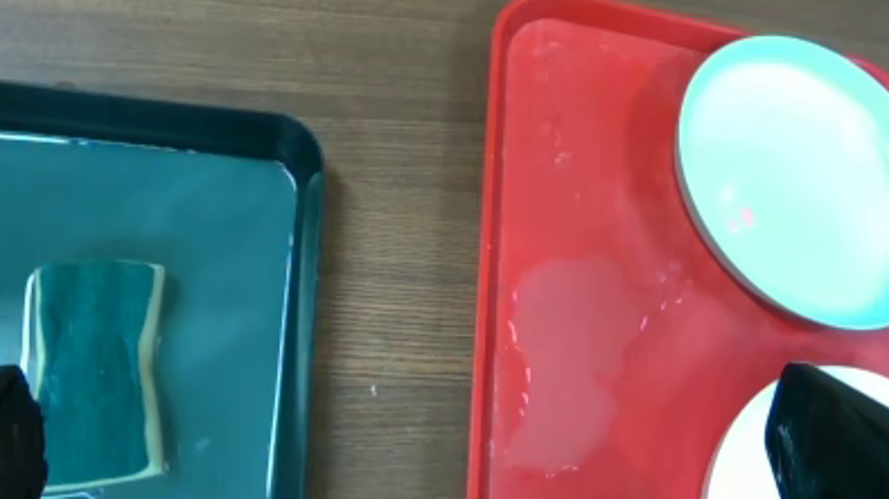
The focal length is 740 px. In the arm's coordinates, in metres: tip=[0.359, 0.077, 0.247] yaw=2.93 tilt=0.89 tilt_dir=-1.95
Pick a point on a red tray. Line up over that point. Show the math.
Red tray: pixel (632, 346)
Spot straight below the gripper: (283, 449)
Gap right in the image ~ 0.178 m
Gap up in the image ~ 0.053 m
Image right, in the arm's axes = (cos(yaw), sin(yaw)) = (cos(2.93), sin(2.93)) = (-0.978, 0.210)
Image up, in the arm's axes = (-sin(yaw), cos(yaw)) = (-0.210, -0.978)
Move = gap right * image right + gap up * image up = 0.178 * (-0.978, 0.210) + 0.053 * (-0.210, -0.978) = (-0.185, -0.014) m
New position = tip + move = (0.359, 0.077) + (-0.185, -0.014) = (0.174, 0.063) m
Length of the move = sqrt((-0.185)**2 + (-0.014)**2) = 0.186 m
Lined up to begin with (within 0.02 m)? 0.186 >= 0.02, so no
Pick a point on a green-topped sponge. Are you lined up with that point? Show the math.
Green-topped sponge: pixel (95, 301)
Spot straight below the gripper: (283, 449)
Gap right in the image ~ -0.084 m
Gap up in the image ~ 0.056 m
Image right, in the arm's axes = (cos(yaw), sin(yaw)) = (cos(2.93), sin(2.93)) = (-0.978, 0.210)
Image up, in the arm's axes = (-sin(yaw), cos(yaw)) = (-0.210, -0.978)
Move = gap right * image right + gap up * image up = -0.084 * (-0.978, 0.210) + 0.056 * (-0.210, -0.978) = (0.070, -0.072) m
New position = tip + move = (0.359, 0.077) + (0.070, -0.072) = (0.429, 0.005) m
Length of the move = sqrt(0.070**2 + (-0.072)**2) = 0.100 m
Lined up (within 0.02 m)? 0.100 >= 0.02, so no
